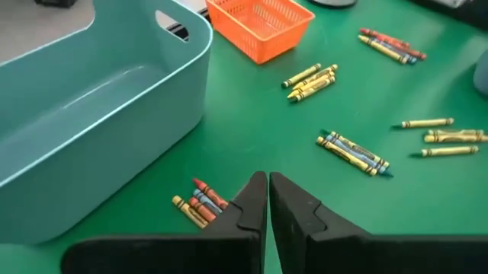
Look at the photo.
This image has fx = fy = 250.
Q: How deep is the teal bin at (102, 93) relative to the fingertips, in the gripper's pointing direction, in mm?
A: Approx. 239 millimeters.
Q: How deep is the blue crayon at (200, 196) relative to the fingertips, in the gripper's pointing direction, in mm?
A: Approx. 131 millimeters.
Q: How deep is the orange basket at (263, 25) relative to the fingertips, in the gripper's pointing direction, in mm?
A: Approx. 392 millimeters.
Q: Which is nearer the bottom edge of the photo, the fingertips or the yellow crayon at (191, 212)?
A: The yellow crayon at (191, 212) is nearer the bottom of the photo than the fingertips.
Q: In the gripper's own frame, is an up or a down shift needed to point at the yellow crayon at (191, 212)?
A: For pointing at the yellow crayon at (191, 212), the required vertical shift in the end effector's frame is down.
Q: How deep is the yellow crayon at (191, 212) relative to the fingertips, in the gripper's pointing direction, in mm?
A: Approx. 117 millimeters.
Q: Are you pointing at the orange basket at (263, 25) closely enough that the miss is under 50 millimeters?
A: no
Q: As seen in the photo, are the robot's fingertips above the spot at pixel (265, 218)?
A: Yes.
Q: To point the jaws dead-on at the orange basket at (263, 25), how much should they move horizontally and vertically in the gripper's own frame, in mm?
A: It's 20 millimeters right and 97 millimeters up in the gripper's frame.
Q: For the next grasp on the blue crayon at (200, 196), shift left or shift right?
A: My answer: left.
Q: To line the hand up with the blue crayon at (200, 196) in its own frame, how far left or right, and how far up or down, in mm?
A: In the gripper's frame, pointing the fingers straight at the blue crayon at (200, 196) calls for a shift of 59 millimeters left and 93 millimeters down.
